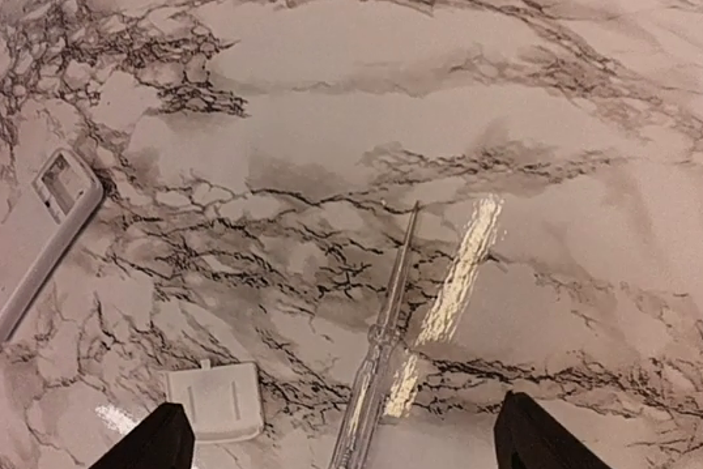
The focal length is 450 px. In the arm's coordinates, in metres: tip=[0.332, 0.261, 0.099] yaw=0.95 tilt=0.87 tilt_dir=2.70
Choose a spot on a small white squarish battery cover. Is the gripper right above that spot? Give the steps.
Small white squarish battery cover: at (220, 399)
Where the gripper would land: (387, 401)
Error right in the image ~ -0.077 m
Error up in the image ~ -0.001 m
Image right, in the arm's axes = (cos(yaw), sin(yaw)) = (cos(0.95), sin(0.95)) = (0.582, 0.813)
Image up, in the arm's axes = (-sin(yaw), cos(yaw)) = (-0.813, 0.582)
Move = error right * image right + error up * image up = -0.077 * (0.582, 0.813) + (-0.001) * (-0.813, 0.582) = (-0.044, -0.063) m
Goal = tip + move = (0.332, 0.261) + (-0.044, -0.063) = (0.288, 0.198) m
Distance to move = sqrt((-0.044)**2 + (-0.063)**2) = 0.077 m
Lined up (within 0.02 m)? 0.077 >= 0.02, so no
